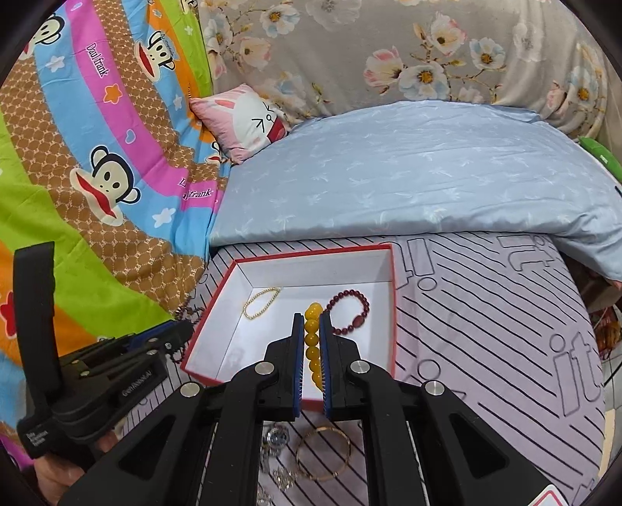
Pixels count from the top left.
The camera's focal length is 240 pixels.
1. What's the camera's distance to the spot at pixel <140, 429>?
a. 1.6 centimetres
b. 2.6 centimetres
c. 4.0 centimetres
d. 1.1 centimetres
c.
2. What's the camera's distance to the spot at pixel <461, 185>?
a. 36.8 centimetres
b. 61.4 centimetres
a.
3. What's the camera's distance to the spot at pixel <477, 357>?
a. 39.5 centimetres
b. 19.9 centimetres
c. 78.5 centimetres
b.
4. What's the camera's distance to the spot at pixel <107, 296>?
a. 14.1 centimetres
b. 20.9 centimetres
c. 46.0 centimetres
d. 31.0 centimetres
d.
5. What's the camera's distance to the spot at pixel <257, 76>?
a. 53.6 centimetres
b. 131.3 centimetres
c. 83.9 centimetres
c.
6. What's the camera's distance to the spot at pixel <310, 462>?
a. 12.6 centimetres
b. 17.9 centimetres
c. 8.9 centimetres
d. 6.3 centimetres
b.
